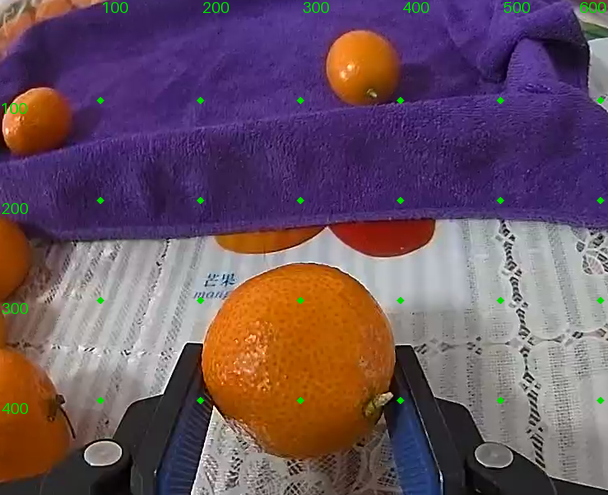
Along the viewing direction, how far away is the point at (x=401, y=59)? Around 23.6 cm
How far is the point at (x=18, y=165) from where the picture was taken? Around 18.6 cm
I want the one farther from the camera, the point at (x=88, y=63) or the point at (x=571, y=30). The point at (x=88, y=63)
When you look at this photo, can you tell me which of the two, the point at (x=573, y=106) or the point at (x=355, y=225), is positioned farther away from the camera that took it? The point at (x=355, y=225)
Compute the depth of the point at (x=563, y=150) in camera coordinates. Around 14.3 cm
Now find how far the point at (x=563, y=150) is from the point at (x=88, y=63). Around 31.9 cm
